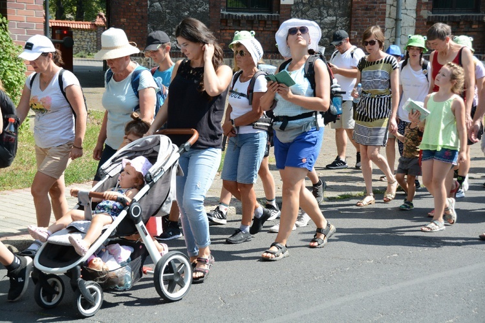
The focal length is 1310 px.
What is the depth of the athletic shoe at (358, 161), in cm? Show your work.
Edge pixels: (358, 151), (357, 169)
Real size across the line of sight ≈ 29.9 cm
Size in the image = √((358 − 357)² + (169 − 151)²) = 18 px
Distance from the camera = focal length × real size / size in the image = 1310 × 29.9 / 18 = 2176.1 cm
